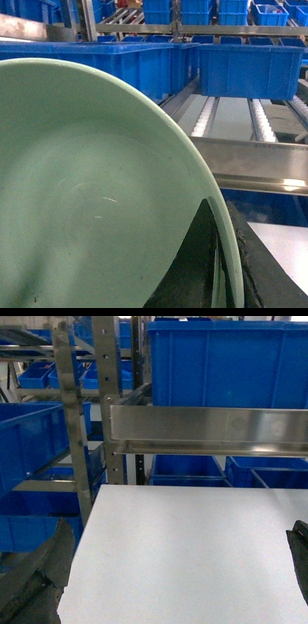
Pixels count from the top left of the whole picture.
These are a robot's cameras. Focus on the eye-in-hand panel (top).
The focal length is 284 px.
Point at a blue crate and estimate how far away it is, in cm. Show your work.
Pixel: (249, 68)
Endpoints: (199, 69), (299, 73)
Size in pixels = sqrt((299 - 199)^2 + (73 - 69)^2) = 100 px
Physical size: about 32.1 cm
Distance from the camera = focal length * physical size / size in pixels = 284 * 32.1 / 100 = 91.2 cm
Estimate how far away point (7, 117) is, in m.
0.096
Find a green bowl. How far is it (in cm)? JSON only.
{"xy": [80, 195], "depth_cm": 11.7}
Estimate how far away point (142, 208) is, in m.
0.111
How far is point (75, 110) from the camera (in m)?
0.094
